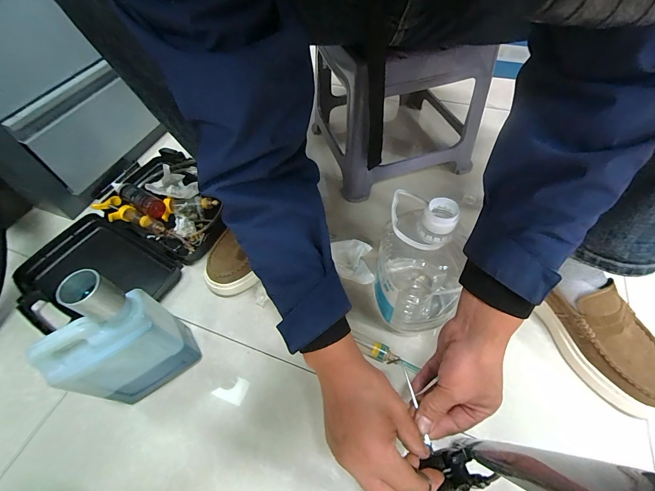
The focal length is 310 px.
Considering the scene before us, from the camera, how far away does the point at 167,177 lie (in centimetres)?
62.4

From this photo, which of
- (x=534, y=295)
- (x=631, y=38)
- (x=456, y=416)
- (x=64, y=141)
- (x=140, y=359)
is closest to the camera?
(x=631, y=38)

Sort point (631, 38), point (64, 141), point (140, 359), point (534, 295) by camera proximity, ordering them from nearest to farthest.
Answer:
point (631, 38) < point (534, 295) < point (140, 359) < point (64, 141)

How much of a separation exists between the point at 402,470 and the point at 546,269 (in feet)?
0.739

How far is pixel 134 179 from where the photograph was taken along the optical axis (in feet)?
2.142

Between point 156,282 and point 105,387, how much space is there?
22.6cm

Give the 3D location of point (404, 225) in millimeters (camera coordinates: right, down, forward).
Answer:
(148, -38, 592)

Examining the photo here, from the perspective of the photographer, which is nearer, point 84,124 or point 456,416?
point 456,416

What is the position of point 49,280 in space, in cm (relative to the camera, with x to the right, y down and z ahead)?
(-51.1, 6.4, 56.6)

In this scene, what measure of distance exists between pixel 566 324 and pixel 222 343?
1.692 feet

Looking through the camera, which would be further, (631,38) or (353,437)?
(353,437)

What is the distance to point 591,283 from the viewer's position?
40.4 cm

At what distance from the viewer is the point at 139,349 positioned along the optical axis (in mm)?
370

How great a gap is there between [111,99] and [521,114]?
0.758m

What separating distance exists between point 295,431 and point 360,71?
0.532 m

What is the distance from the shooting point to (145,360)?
39.2 centimetres

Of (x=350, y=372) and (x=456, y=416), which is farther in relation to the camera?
(x=456, y=416)

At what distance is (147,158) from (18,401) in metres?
0.546

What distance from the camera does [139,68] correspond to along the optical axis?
0.295 meters

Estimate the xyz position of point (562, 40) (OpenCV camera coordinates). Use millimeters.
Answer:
(178, -156, 233)

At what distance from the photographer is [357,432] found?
28.8 centimetres

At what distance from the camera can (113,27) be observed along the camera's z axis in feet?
0.850

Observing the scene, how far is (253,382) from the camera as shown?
1.526 feet
